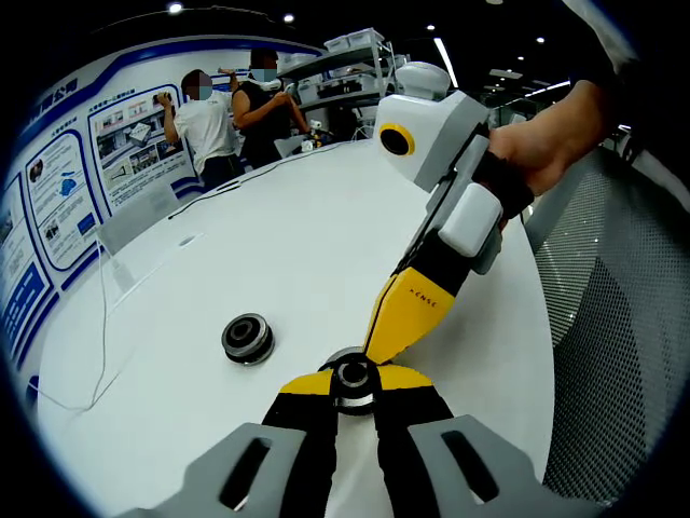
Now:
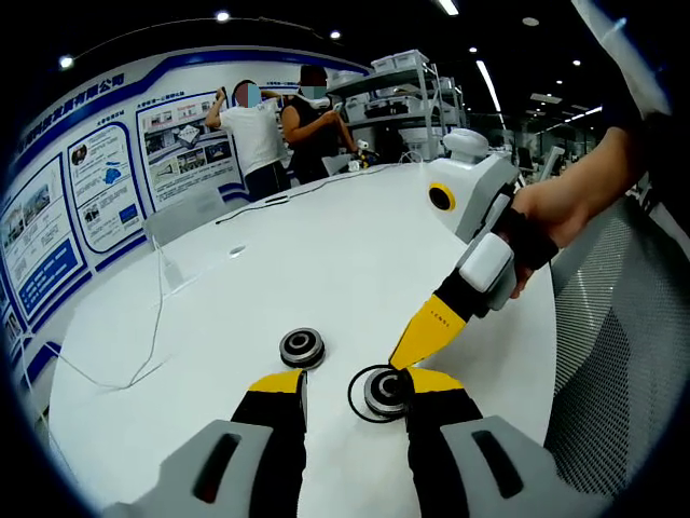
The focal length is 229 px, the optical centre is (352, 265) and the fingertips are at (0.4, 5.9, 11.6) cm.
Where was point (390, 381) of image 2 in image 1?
[358, 368]
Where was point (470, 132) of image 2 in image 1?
[428, 65]
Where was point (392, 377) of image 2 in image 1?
[361, 364]
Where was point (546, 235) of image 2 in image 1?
[524, 183]
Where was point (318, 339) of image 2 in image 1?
[263, 326]
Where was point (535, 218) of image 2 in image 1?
[515, 164]
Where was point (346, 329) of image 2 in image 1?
[297, 311]
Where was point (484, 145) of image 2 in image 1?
[446, 80]
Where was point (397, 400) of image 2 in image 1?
[366, 391]
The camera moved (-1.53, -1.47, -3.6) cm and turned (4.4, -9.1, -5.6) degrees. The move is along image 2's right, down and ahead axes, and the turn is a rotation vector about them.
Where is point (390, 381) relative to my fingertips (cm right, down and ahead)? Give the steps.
Match in image 1: (358, 368)
Lens distortion: too large to triangulate
Depth by eye: about 15.1 cm
Right of the camera: about 2.8 cm
Down from the camera: about 8.5 cm
From the fingertips = (right, down, depth) - fingertips = (2.8, 8.5, 15.1) - (0.4, 5.9, 11.6) = (2.4, 2.6, 3.5) cm
Would closing now pinch that exact spot? no
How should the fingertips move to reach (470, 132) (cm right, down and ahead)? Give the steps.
Match in image 1: (428, 65)
Lens distortion: too large to triangulate
Depth by eye: about 14.8 cm
Right of the camera: about 9.8 cm
Down from the camera: about -11.0 cm
From the fingertips = (right, down, depth) - fingertips = (9.8, -11.0, 14.8) - (0.4, 5.9, 11.6) = (9.4, -16.9, 3.2) cm
Would closing now pinch that exact spot? no
